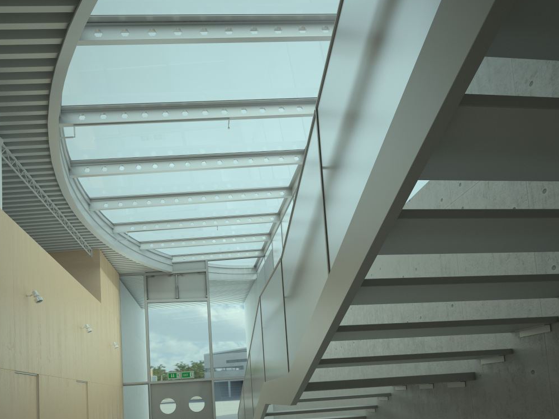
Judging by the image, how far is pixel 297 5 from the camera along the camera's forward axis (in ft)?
21.2

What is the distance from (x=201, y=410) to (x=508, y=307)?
41.5 ft

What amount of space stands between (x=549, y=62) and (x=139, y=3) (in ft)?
14.5

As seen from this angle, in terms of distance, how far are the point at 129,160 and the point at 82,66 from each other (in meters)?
2.64

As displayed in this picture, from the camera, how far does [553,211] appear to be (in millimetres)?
2059

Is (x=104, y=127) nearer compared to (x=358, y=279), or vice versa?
(x=358, y=279)

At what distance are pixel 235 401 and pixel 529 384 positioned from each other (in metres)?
12.5

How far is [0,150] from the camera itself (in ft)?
22.7

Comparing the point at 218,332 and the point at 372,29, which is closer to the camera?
the point at 372,29

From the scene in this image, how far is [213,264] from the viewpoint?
52.1 ft

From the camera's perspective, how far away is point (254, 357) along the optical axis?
20.1 ft

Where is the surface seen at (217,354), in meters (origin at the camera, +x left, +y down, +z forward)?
(2.02, 4.54, 14.76)

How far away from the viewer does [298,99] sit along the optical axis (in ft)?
27.2

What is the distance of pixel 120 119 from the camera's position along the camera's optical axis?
7.76 meters

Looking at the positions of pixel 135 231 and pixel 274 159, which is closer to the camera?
pixel 274 159

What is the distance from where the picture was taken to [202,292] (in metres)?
15.5

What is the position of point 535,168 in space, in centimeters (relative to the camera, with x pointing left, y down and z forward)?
(-100, -15, 198)

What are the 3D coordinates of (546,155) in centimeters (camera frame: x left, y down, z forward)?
(-99, -19, 189)

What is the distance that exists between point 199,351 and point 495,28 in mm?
14574

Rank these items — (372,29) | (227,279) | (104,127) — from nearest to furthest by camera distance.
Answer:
(372,29) < (104,127) < (227,279)

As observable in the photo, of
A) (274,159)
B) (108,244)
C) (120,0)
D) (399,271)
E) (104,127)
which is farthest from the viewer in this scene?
(108,244)

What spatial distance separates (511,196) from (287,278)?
5.66 feet

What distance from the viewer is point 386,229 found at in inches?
74.0
